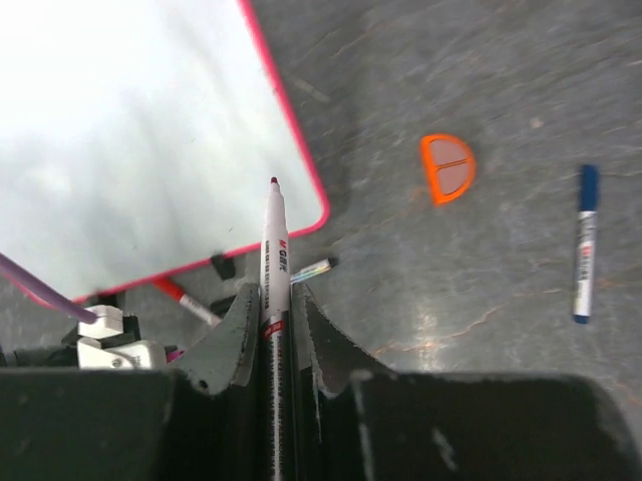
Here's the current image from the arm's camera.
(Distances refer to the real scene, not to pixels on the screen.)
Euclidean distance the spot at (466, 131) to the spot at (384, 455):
44.0 cm
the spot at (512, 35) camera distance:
43.6 cm
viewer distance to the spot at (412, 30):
45.1 cm
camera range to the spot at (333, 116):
45.8 cm
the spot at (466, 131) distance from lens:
43.5 cm
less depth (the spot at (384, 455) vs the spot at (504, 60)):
the spot at (384, 455)
